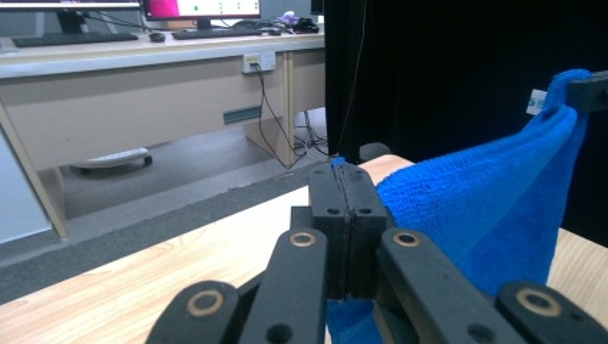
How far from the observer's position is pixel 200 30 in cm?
152.3

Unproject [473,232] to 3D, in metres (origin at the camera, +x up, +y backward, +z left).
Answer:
(-0.031, -0.156, -0.086)

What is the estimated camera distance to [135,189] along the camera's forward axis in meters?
1.618

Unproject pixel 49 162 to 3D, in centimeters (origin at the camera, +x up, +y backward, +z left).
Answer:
(3.3, -119.3, 98.4)

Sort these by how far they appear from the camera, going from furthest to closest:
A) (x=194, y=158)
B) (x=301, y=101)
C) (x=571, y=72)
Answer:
(x=194, y=158) → (x=301, y=101) → (x=571, y=72)

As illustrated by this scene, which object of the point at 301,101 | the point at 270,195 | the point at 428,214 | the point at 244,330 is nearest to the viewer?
the point at 244,330

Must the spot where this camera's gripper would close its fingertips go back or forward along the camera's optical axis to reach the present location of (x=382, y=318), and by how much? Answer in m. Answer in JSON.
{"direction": "back", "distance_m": 0.040}

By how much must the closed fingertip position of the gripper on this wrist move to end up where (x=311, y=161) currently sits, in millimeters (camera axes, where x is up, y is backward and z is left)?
(69, -1820, -44)

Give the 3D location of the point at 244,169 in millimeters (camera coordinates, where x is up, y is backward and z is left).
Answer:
(8, -1820, 343)

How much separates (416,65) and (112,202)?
1613mm

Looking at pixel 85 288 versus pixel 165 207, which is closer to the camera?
pixel 85 288

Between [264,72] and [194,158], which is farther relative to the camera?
[194,158]

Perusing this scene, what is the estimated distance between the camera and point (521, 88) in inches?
44.22

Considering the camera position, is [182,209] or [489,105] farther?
[182,209]

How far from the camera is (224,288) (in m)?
0.060

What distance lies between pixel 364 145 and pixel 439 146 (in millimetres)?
541

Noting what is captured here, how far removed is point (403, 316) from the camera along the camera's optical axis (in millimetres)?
67

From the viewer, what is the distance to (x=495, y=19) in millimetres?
1119

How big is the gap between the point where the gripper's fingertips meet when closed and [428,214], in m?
0.047

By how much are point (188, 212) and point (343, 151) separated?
890 mm

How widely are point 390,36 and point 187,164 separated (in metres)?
1.332

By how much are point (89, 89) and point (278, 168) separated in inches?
39.04

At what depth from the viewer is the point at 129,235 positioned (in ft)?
4.317

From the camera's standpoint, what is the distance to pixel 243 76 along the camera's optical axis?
1510 millimetres

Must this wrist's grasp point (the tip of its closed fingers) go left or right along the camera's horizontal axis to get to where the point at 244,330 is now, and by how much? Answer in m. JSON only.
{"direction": "left", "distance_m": 0.020}

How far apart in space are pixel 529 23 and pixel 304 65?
3.317 feet

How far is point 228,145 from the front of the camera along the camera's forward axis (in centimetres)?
210.1
